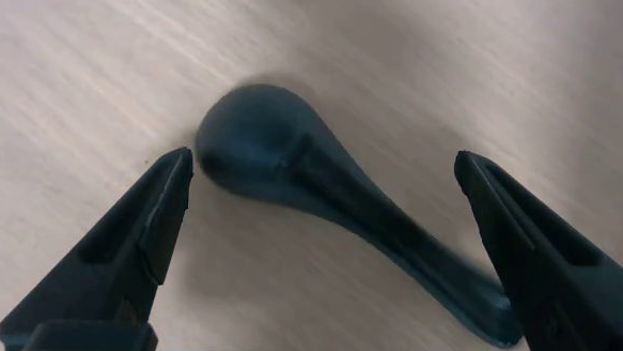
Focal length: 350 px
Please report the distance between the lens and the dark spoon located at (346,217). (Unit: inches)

About 5.4 in.

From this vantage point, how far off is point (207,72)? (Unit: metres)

About 0.161 m.

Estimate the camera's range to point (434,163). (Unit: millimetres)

About 160 mm.

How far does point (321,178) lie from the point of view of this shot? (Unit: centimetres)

About 13.4 cm.

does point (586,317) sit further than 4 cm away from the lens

Yes.

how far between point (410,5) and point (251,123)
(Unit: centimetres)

About 11.7 cm.

